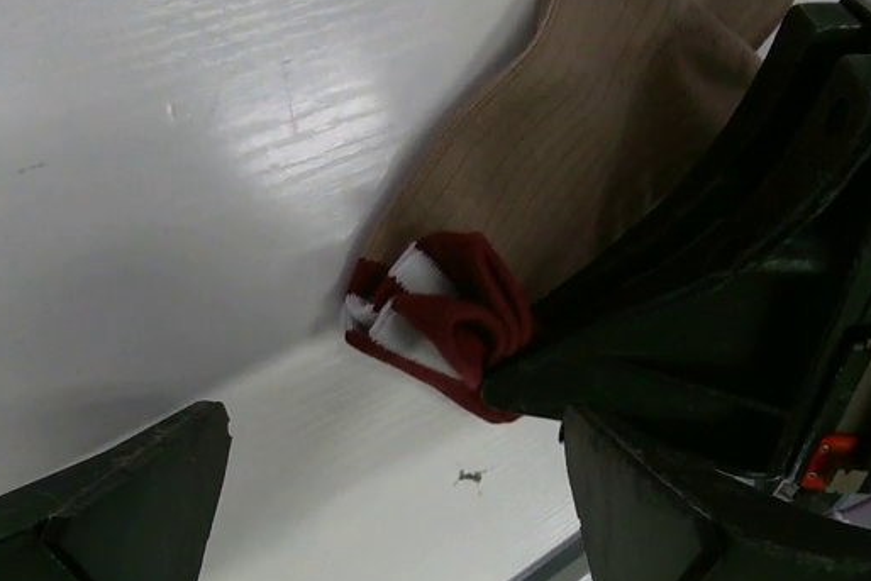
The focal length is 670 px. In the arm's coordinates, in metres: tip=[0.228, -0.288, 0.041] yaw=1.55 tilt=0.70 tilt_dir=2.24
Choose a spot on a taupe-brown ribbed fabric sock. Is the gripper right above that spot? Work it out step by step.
Taupe-brown ribbed fabric sock: pixel (636, 68)
Where the gripper would land: (329, 355)
Offset right in the picture ~ 0.097 m
Offset up in the picture ~ 0.066 m
Picture right, in the arm's axes = (cos(yaw), sin(yaw)) = (cos(1.55), sin(1.55)) = (0.021, 1.000)
Picture up, in the arm's axes = (-sin(yaw), cos(yaw)) = (-1.000, 0.021)
Move = offset right * picture right + offset up * picture up = 0.097 * (0.021, 1.000) + 0.066 * (-1.000, 0.021) = (-0.064, 0.098) m
Goal = tip + move = (0.228, -0.288) + (-0.064, 0.098) = (0.164, -0.190) m
Length of the move = sqrt((-0.064)**2 + 0.098**2) = 0.117 m
Lined up (within 0.02 m)? 0.117 >= 0.02, so no
